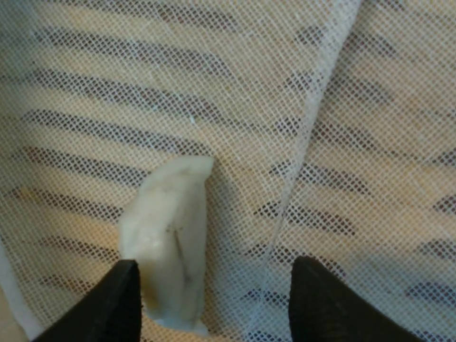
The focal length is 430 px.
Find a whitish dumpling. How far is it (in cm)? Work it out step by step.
Location: (163, 219)
Endpoints: (118, 243), (204, 246)
Size in pixels = sqrt((204 - 118)**2 + (246 - 243)**2) = 86 px
Real size ~ 2.5 cm
Depth = focal length * real size / size in pixels = 430 * 2.5 / 86 = 12.5 cm
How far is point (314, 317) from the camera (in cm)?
9.6
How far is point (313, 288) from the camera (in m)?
0.096
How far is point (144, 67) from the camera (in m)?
0.138
